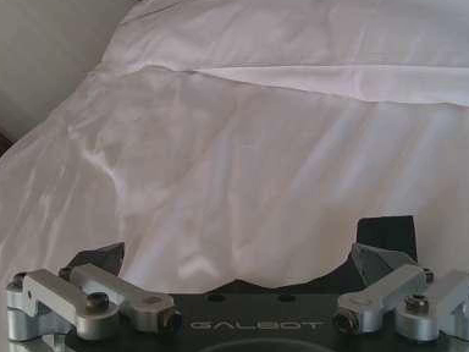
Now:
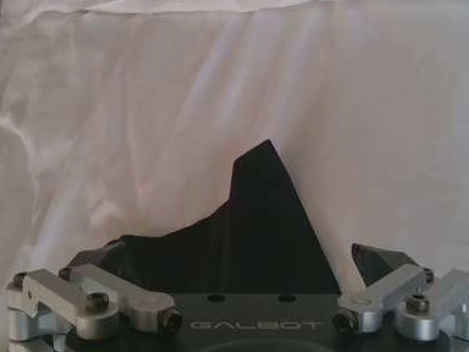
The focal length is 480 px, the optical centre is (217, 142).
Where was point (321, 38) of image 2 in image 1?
[452, 140]
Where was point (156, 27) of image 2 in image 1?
[270, 99]
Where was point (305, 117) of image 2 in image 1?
[429, 214]
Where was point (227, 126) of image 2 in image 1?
[340, 207]
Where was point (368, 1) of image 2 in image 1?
out of view
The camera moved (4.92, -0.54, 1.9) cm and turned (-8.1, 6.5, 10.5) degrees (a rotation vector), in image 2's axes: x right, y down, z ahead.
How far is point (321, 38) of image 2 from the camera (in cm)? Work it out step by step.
In image 1: (452, 140)
Lens distortion: small
With the camera's turn undone = (452, 140) rotated by (8.1, -6.5, -10.5) degrees = (381, 37)
Parallax in x = 381 − 321 = 60 px
Pixels from centre = 381 − 217 = 164 px
Depth = (focal length × move right − pixels from centre × move ahead) / parallax = (480 × 4.92 − 164 × 1.9) / 60 = (2361.6 − 311.6) / 60 = 2050 / 60 = 34.2 cm
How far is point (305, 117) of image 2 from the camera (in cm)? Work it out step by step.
In image 1: (429, 214)
Lens distortion: small
With the camera's turn undone = (429, 214) rotated by (8.1, -6.5, -10.5) degrees = (369, 111)
Parallax in x = 369 − 305 = 64 px
Pixels from centre = 369 − 217 = 152 px
Depth = (focal length × move right − pixels from centre × move ahead) / parallax = (480 × 4.92 − 152 × 1.9) / 64 = (2361.6 − 288.8) / 64 = 2072.8 / 64 = 32.4 cm
